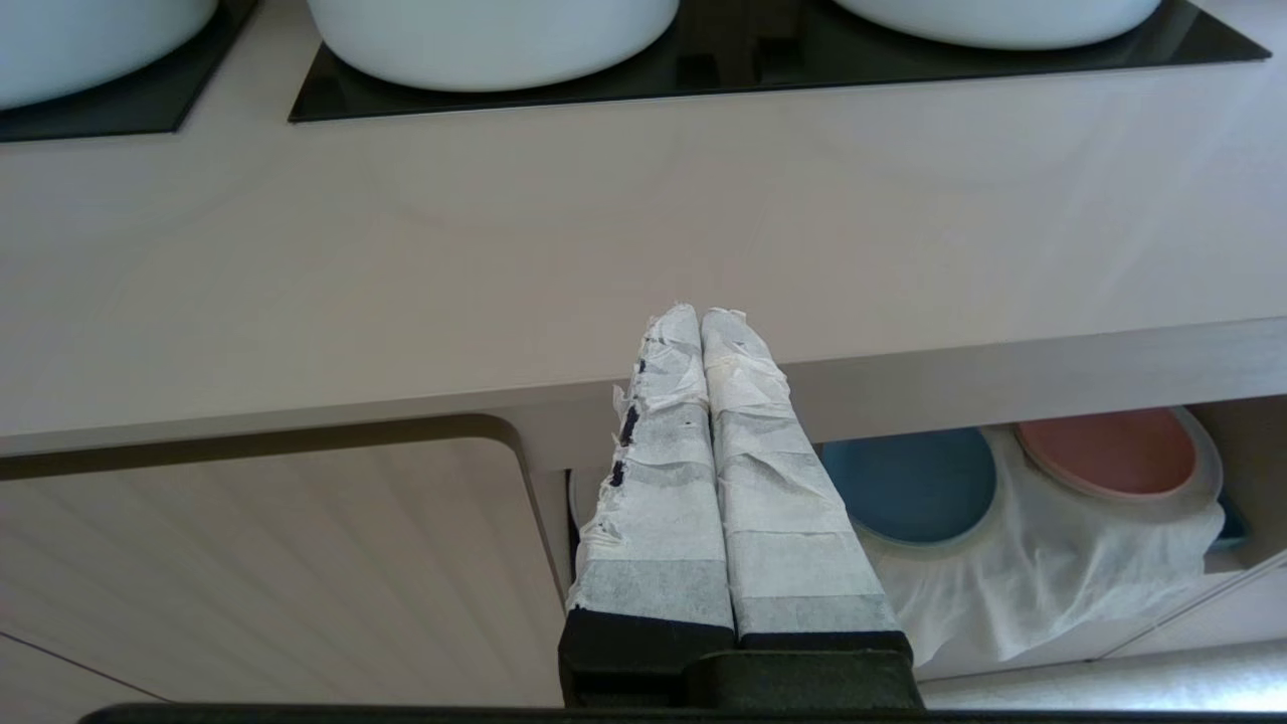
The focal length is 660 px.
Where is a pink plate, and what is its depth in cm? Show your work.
Pixel: (1106, 454)
Opposite edges: (1037, 463), (1195, 447)
Size in pixels = √((1195 - 1037)² + (463 - 447)²) = 159 px
True size ≈ 19.6 cm
Distance from the camera = focal length × true size / size in pixels = 660 × 19.6 / 159 = 81.4 cm
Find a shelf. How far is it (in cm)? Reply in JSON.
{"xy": [1242, 454], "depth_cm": 78.6}
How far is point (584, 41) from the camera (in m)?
0.502
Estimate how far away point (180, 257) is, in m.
0.411
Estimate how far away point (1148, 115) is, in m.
0.510
